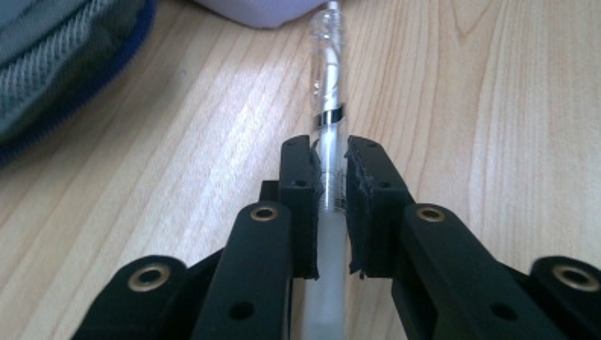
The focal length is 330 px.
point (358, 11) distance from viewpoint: 14.9 centimetres.
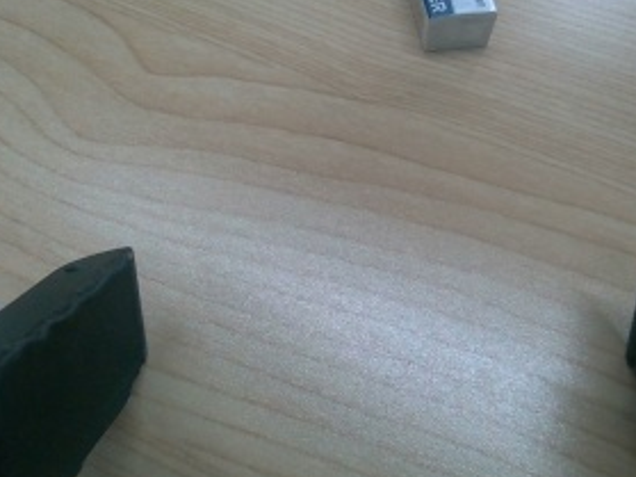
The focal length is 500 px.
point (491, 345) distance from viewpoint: 9.7 centimetres.
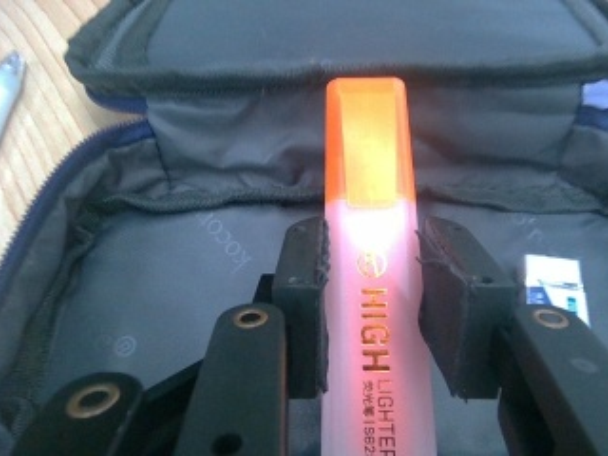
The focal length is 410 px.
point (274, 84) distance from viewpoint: 14.5 centimetres.
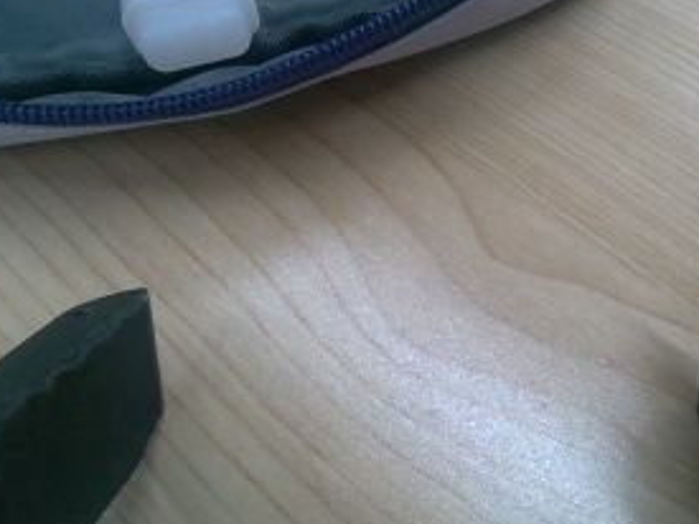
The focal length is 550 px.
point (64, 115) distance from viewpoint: 9.2 centimetres.
